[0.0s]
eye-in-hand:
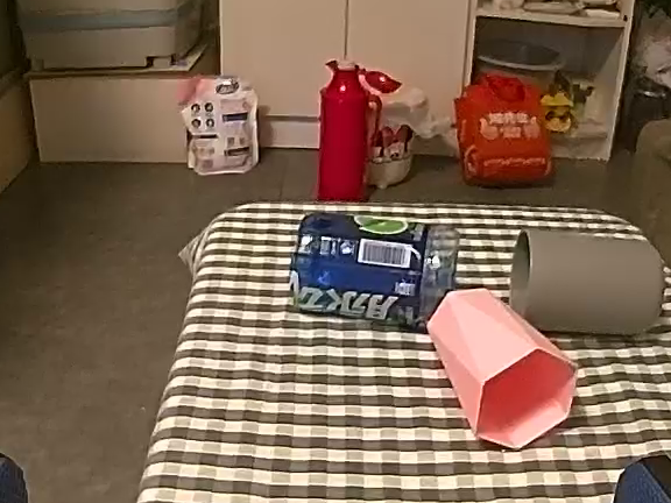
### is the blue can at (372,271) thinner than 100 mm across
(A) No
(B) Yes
B

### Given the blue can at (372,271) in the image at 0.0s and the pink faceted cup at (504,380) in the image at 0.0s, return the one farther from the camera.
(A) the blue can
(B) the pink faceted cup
A

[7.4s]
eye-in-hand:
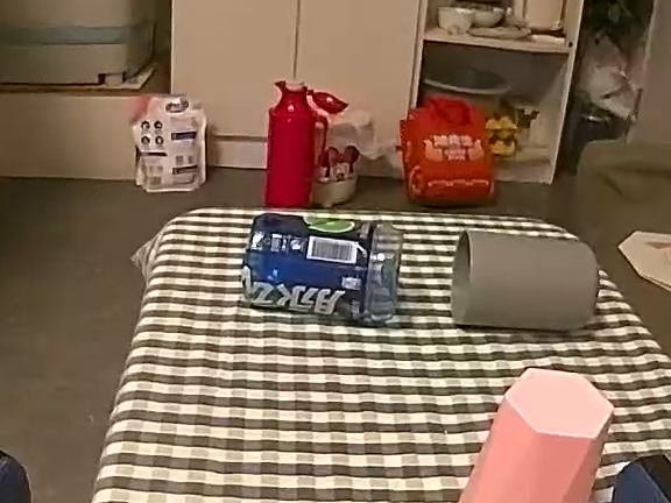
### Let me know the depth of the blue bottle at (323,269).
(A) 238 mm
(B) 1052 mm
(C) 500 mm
C

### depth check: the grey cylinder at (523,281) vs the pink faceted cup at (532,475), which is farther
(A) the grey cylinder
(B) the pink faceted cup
A

